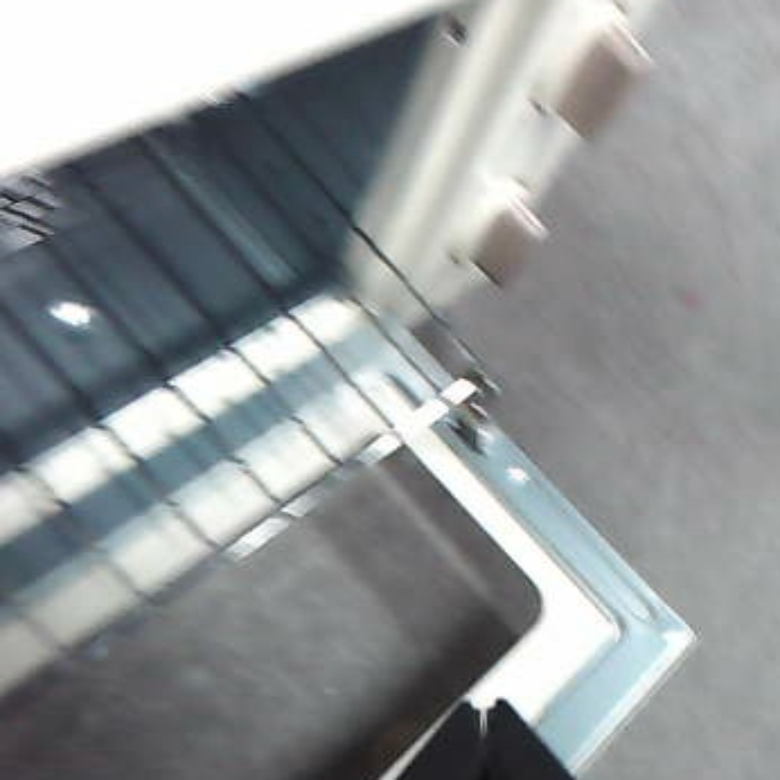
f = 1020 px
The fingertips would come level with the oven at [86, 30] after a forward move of 8.5 centimetres.
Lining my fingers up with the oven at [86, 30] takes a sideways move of 6.8 centimetres to the left.
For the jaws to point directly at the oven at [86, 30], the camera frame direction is up.
